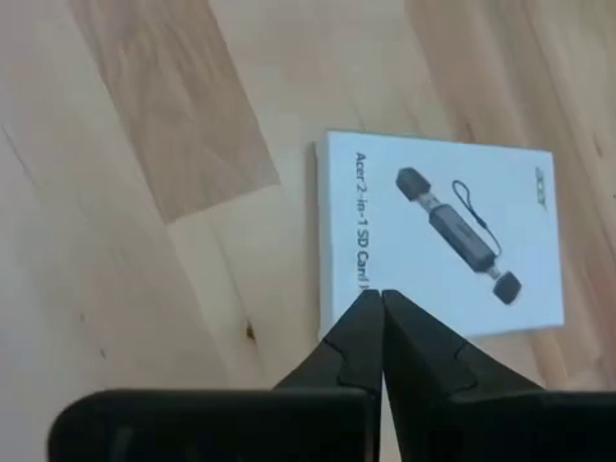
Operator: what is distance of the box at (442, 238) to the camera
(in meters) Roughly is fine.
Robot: 0.16 meters
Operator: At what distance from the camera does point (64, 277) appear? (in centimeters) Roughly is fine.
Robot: 14 centimeters
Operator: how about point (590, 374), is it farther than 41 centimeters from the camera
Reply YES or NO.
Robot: NO
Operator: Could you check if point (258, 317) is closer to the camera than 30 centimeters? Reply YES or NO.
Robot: YES
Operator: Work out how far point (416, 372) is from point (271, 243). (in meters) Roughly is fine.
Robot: 0.10 meters
